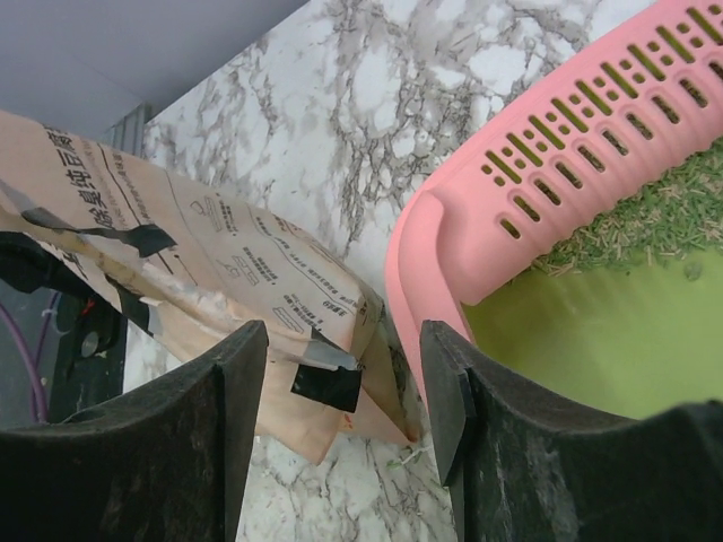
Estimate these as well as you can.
From the camera, how far is point (393, 388)?
A: 29cm
B: 14cm
C: 61cm
Answer: A
From the camera, how far is point (516, 315)?
A: 28cm
B: 116cm
C: 57cm
Answer: A
From the camera, how far is point (502, 395)?
A: 16cm
B: 8cm
Answer: B
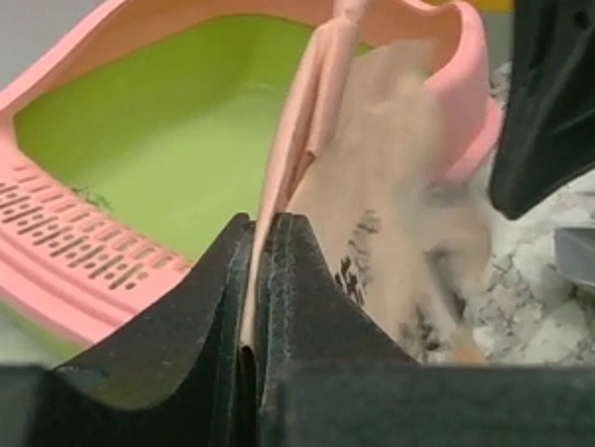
From the camera, how far is point (105, 349)?
A: 9cm
B: 17cm
Answer: A
From the camera, how far is point (207, 349)?
A: 17cm
B: 8cm
Answer: B
From the camera, how far is point (442, 63)?
A: 56cm
B: 264cm
C: 157cm
D: 94cm
Answer: A
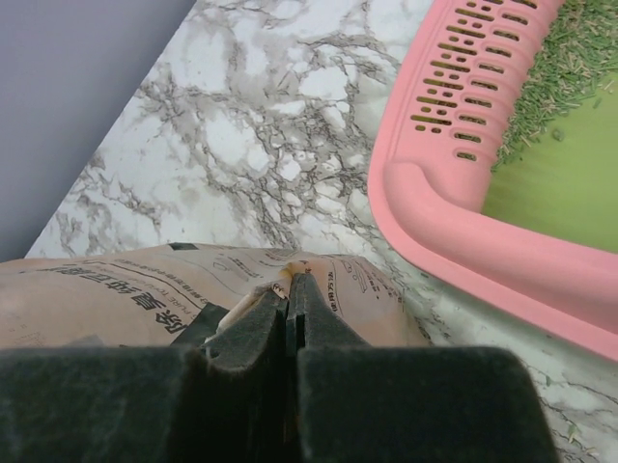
From the camera, how far is point (566, 118)?
A: 18cm
B: 29cm
C: 71cm
D: 45cm
Answer: B
From the camera, how far is point (479, 286)?
A: 186cm
B: 90cm
C: 44cm
D: 21cm
Answer: D
From the camera, how far is point (297, 244)?
A: 64cm
B: 36cm
Answer: B
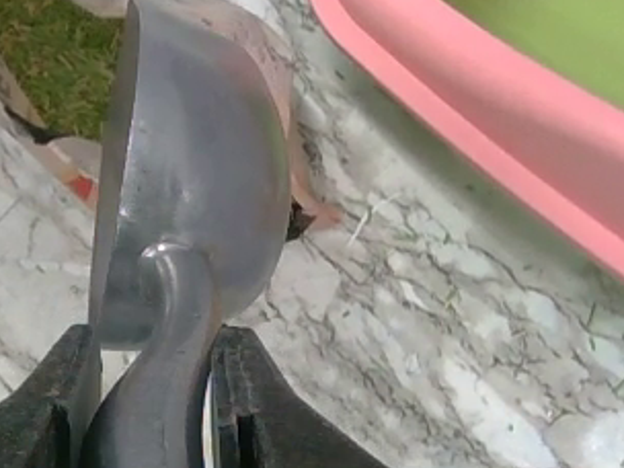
From the camera, how far is point (403, 17)?
A: 36cm
B: 20cm
C: 11cm
D: 6cm
Answer: A
From the camera, how far is point (48, 430)?
A: 18cm
B: 36cm
C: 9cm
D: 5cm
Answer: C
From the camera, how far is point (200, 263)?
A: 16cm
B: 25cm
C: 42cm
D: 9cm
Answer: A
